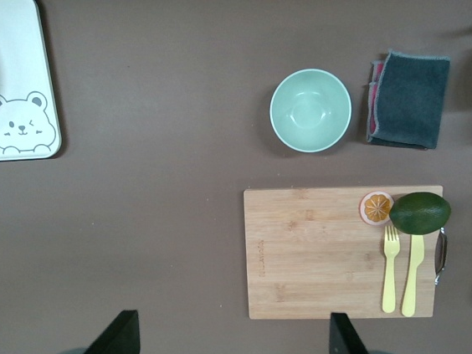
How much space is there between your fingertips and the wooden cutting board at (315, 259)? -> 41.8 cm.
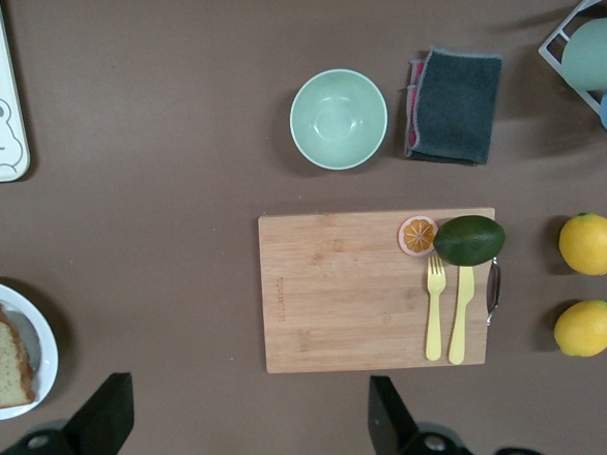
How much space is there between your fingertips and the wooden cutting board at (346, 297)? -> 43.2 cm.
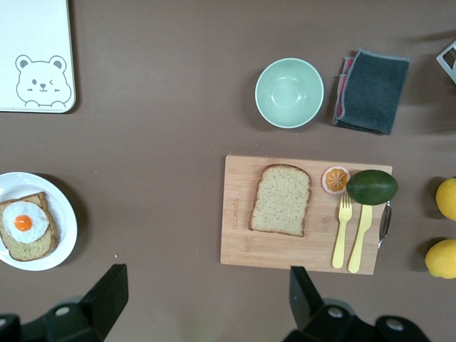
How much space is there between your fingertips and the bread at (282, 197)? -> 41.8 cm.
